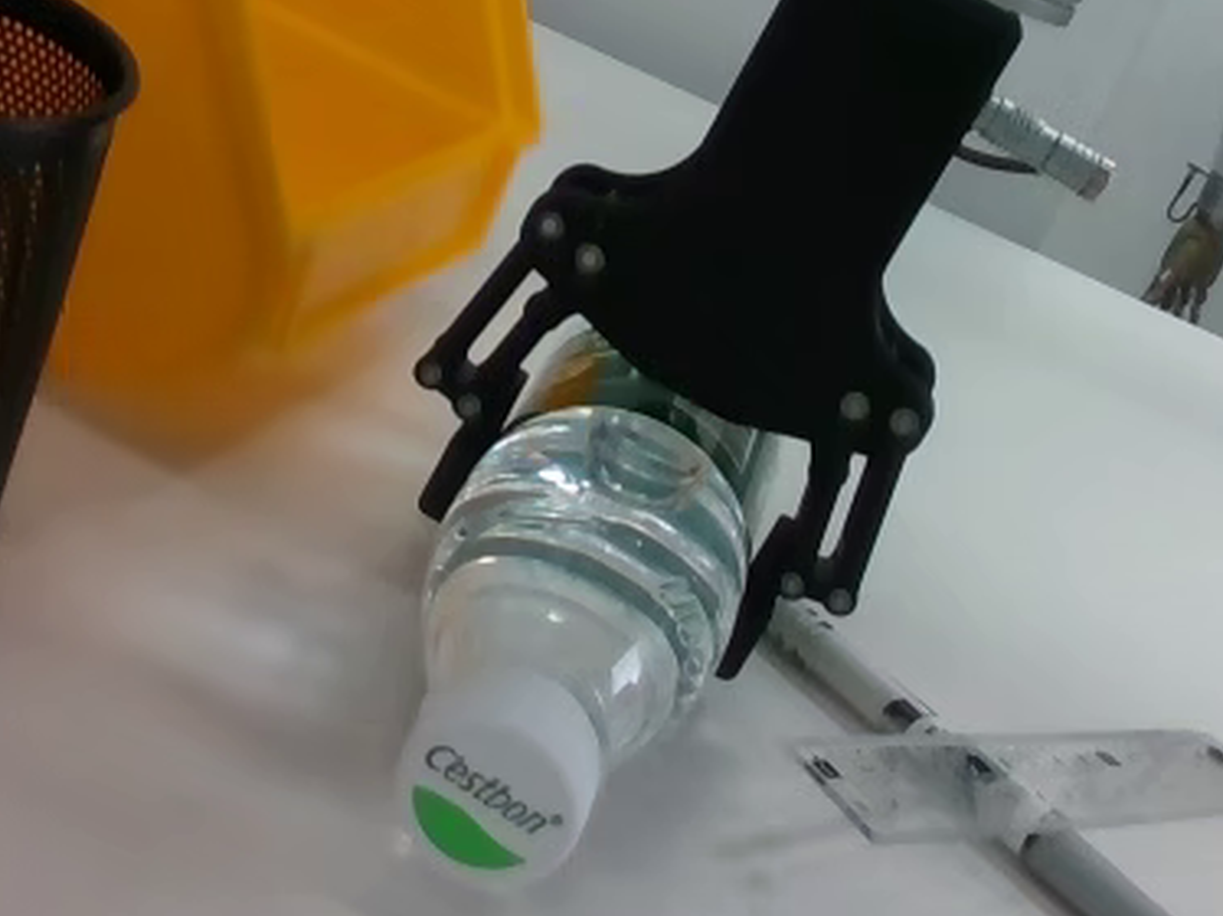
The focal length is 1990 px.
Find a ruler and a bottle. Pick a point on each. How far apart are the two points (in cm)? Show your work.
Ruler: at (1051, 786), depth ≈ 44.7 cm
Bottle: at (593, 561), depth ≈ 36.1 cm
Difference across the image ≈ 11.8 cm
Depth difference = 44.7 - 36.1 = 8.6 cm
Distance = sqrt(difference across the image^2 + depth difference^2) = sqrt(11.8^2 + 8.6^2) = 14.6 cm
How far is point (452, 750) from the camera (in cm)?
31.7
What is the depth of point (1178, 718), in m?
0.50
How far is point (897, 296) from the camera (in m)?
0.70
